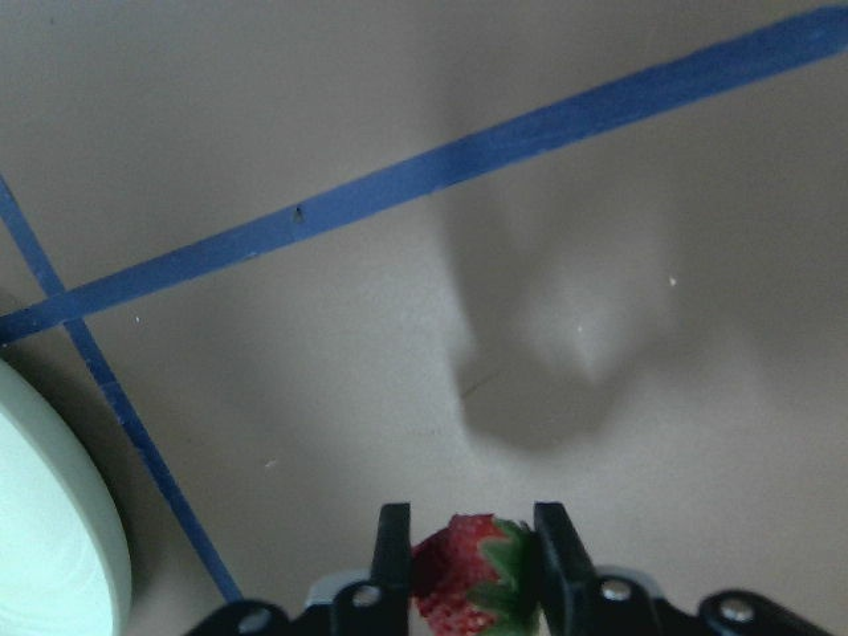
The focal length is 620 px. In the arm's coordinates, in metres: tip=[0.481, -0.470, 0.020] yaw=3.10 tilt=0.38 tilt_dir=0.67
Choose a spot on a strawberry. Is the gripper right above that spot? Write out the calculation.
Strawberry: at (472, 569)
Where the gripper would land: (472, 541)
Gap right in the image ≈ 0.006 m
Gap up in the image ≈ 0.010 m (measured parallel to the ground, though from here the point appears below the landing spot)
Image right, in the arm's axes = (cos(yaw), sin(yaw)) = (cos(3.10), sin(3.10)) = (-0.999, 0.042)
Image up, in the arm's axes = (-sin(yaw), cos(yaw)) = (-0.042, -0.999)
Move = gap right * image right + gap up * image up = 0.006 * (-0.999, 0.042) + 0.010 * (-0.042, -0.999) = (-0.006, -0.010) m
New position = tip + move = (0.481, -0.470) + (-0.006, -0.010) = (0.475, -0.480) m
Length of the move = sqrt((-0.006)^2 + (-0.010)^2) = 0.012 m
Lined up (within 0.02 m)? 0.012 < 0.02, so yes
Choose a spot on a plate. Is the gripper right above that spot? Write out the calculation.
Plate: at (66, 586)
Where the gripper would land: (472, 541)
Gap right in the image ≈ -0.180 m
Gap up in the image ≈ -0.081 m
Image right, in the arm's axes = (cos(yaw), sin(yaw)) = (cos(3.10), sin(3.10)) = (-0.999, 0.042)
Image up, in the arm's axes = (-sin(yaw), cos(yaw)) = (-0.042, -0.999)
Move = gap right * image right + gap up * image up = -0.180 * (-0.999, 0.042) + (-0.081) * (-0.042, -0.999) = (0.183, 0.073) m
New position = tip + move = (0.481, -0.470) + (0.183, 0.073) = (0.664, -0.397) m
Length of the move = sqrt(0.183^2 + 0.073^2) = 0.197 m
Lined up (within 0.02 m)? 0.197 >= 0.02, so no
